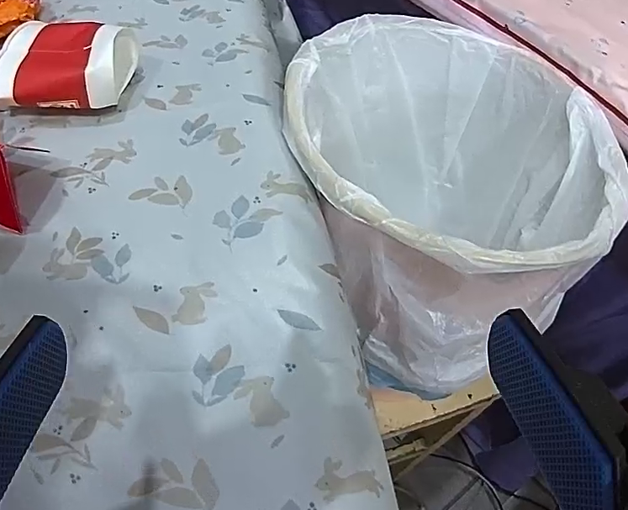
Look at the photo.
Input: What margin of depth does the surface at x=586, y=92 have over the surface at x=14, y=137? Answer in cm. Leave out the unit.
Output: 7.3
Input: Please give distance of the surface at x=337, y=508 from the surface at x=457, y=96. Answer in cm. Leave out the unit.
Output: 36.6
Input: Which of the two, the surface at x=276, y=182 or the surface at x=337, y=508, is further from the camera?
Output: surface at x=276, y=182
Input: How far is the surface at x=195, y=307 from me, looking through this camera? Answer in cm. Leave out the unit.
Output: 23.2
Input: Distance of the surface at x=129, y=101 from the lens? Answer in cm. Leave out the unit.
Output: 31.3
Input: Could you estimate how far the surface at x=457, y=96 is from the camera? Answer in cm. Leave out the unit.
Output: 43.8
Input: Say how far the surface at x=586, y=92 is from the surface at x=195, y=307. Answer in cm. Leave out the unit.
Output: 32.9
